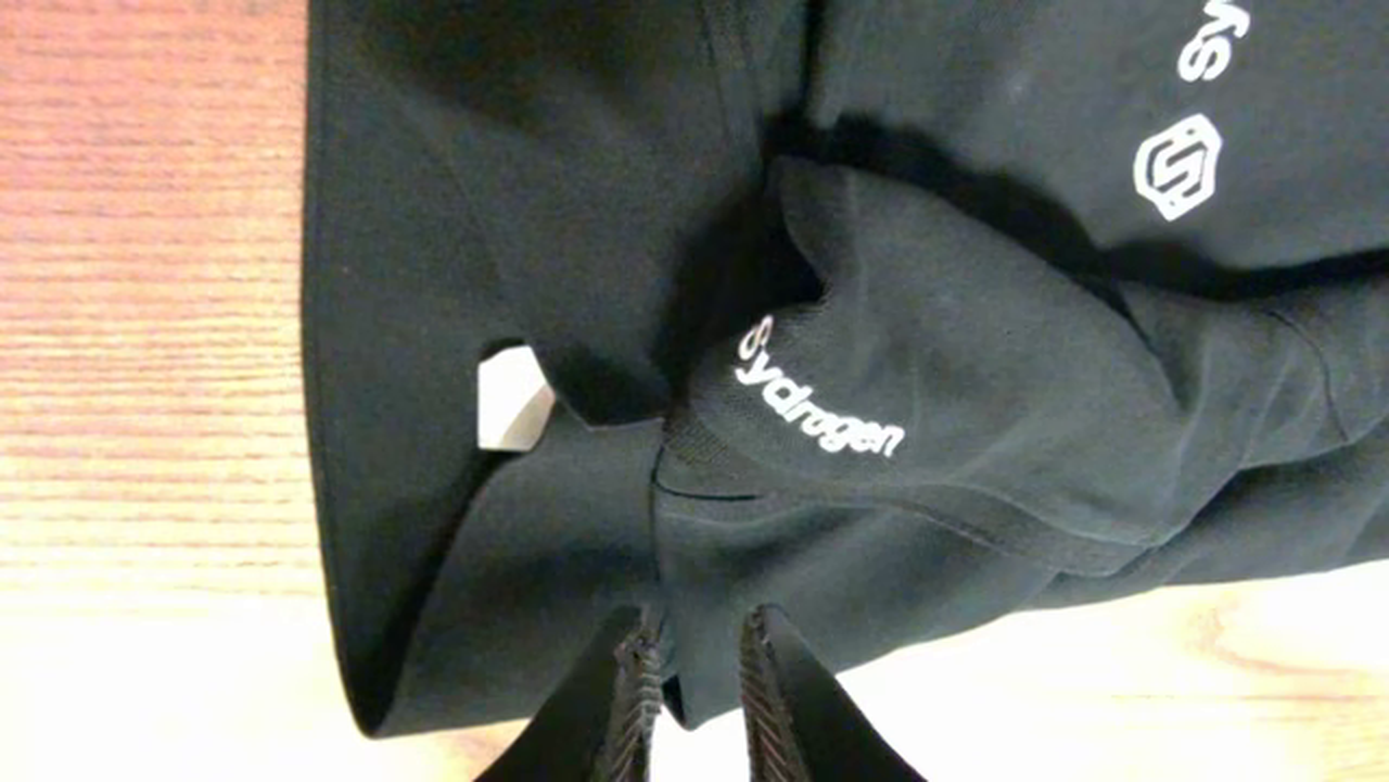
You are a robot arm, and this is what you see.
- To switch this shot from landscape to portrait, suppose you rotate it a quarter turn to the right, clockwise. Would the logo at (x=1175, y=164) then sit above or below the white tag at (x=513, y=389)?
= below
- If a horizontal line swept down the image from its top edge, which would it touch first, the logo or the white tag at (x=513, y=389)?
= the logo
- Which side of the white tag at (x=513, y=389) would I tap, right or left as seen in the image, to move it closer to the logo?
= left
